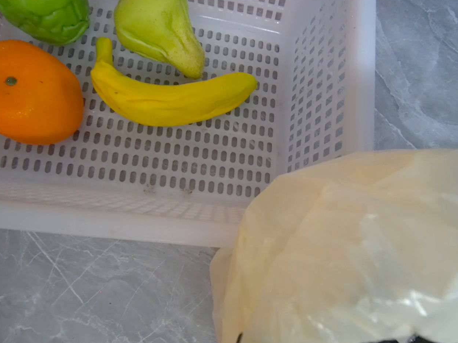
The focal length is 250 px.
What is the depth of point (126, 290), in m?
0.233
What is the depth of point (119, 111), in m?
0.231
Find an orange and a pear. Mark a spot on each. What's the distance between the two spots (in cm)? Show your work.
Orange: at (22, 92), depth ≈ 19.0 cm
Pear: at (160, 27), depth ≈ 21.1 cm
Difference in the image plane ≈ 11.6 cm
Depth difference = 21.1 - 19.0 = 2.1 cm
Straight-line distance = sqrt(difference in the image plane^2 + depth difference^2) = sqrt(11.6^2 + 2.1^2) = 11.8 cm
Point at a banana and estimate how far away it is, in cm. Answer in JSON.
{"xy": [168, 100], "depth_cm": 22.4}
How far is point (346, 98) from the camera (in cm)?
18.6
